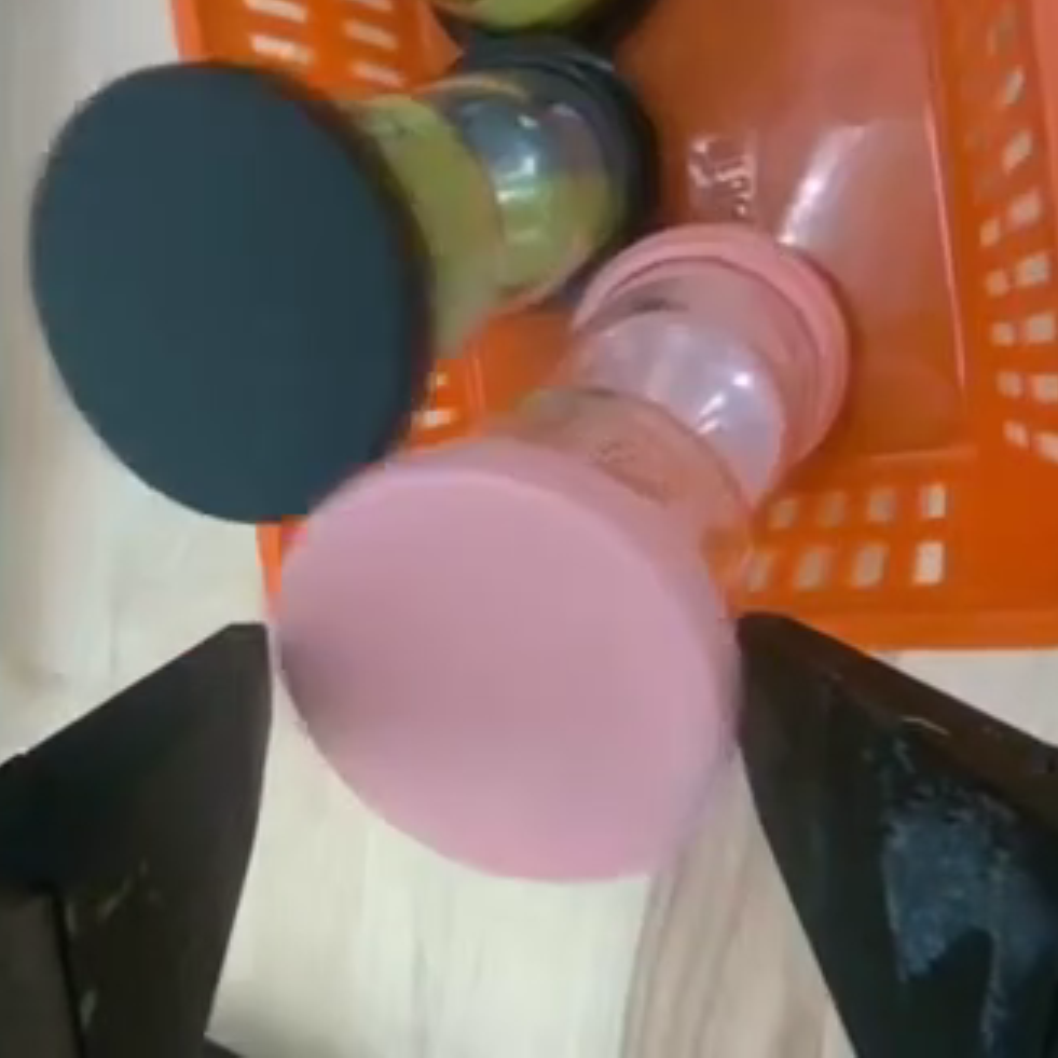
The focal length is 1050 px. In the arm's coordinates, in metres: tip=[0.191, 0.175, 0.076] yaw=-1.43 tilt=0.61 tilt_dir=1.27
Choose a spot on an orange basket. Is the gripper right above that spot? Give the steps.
Orange basket: pixel (994, 380)
Where the gripper would land: (514, 668)
Offset right in the picture ≈ 0.039 m
Offset up in the picture ≈ 0.030 m
Picture right, in the arm's axes = (cos(yaw), sin(yaw)) = (cos(-1.43), sin(-1.43)) = (0.140, -0.990)
Picture up, in the arm's axes = (-sin(yaw), cos(yaw)) = (0.990, 0.140)
Move = offset right × picture right + offset up × picture up = 0.039 × (0.140, -0.990) + 0.030 × (0.990, 0.140) = (0.035, -0.034) m
New position = tip + move = (0.191, 0.175) + (0.035, -0.034) = (0.226, 0.141) m
Length of the move = √(0.035² + (-0.034)²) = 0.049 m
Lined up (within 0.02 m)? 0.049 ≥ 0.02, so no
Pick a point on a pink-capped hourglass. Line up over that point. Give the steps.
Pink-capped hourglass: pixel (590, 509)
Where the gripper would land: (514, 668)
Offset right in the picture ≈ 0.014 m
Offset up in the picture ≈ 0.018 m
Picture right, in the arm's axes = (cos(yaw), sin(yaw)) = (cos(-1.43), sin(-1.43)) = (0.140, -0.990)
Picture up, in the arm's axes = (-sin(yaw), cos(yaw)) = (0.990, 0.140)
Move = offset right × picture right + offset up × picture up = 0.014 × (0.140, -0.990) + 0.018 × (0.990, 0.140) = (0.020, -0.011) m
New position = tip + move = (0.191, 0.175) + (0.020, -0.011) = (0.211, 0.164) m
Length of the move = √(0.020² + (-0.011)²) = 0.023 m
Lined up before moving (within 0.02 m)? 0.023 ≥ 0.02, so no
